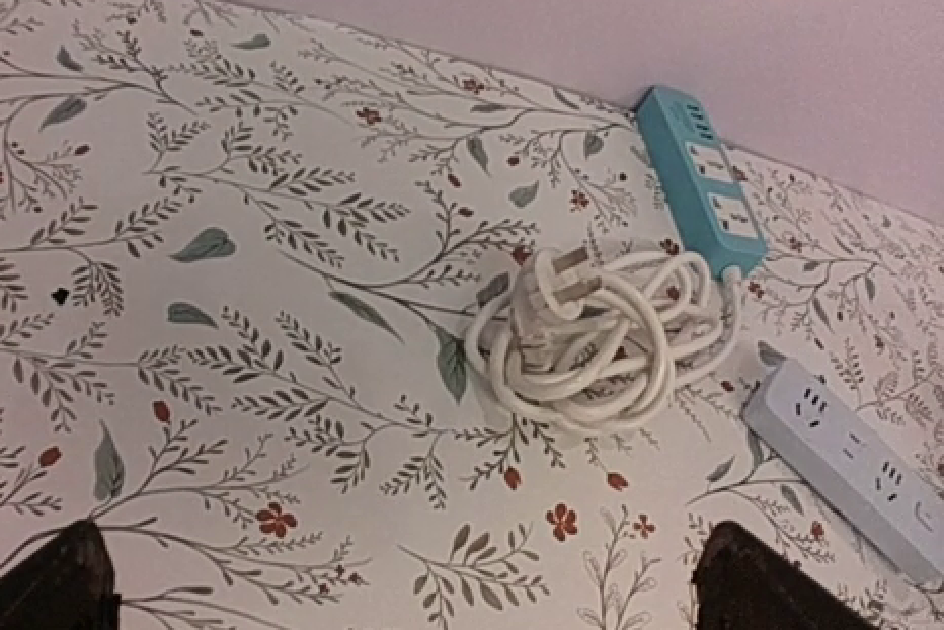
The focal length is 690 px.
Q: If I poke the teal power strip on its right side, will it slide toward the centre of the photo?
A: Yes.
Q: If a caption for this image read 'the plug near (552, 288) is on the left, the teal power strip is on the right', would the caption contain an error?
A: No.
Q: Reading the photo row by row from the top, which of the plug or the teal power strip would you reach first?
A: The teal power strip.
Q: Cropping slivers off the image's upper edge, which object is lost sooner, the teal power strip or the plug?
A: The teal power strip.
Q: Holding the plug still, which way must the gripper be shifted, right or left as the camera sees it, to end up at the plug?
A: Right.
